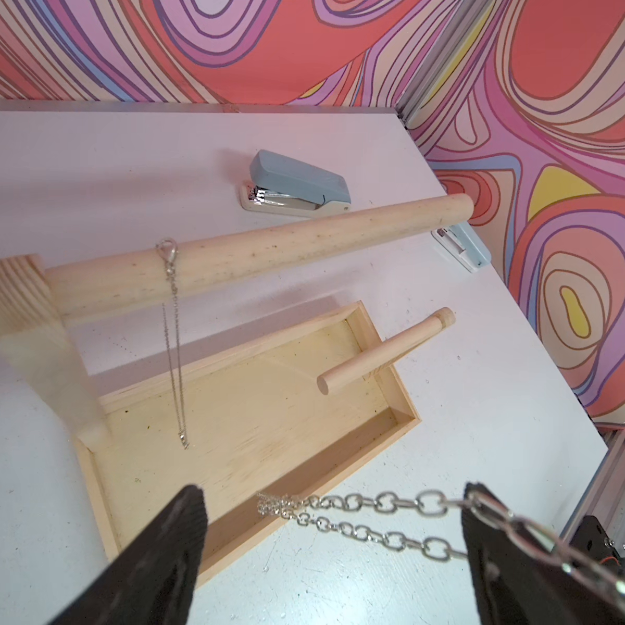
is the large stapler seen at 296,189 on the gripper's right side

Nope.

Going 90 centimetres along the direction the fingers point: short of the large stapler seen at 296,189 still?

Nope.

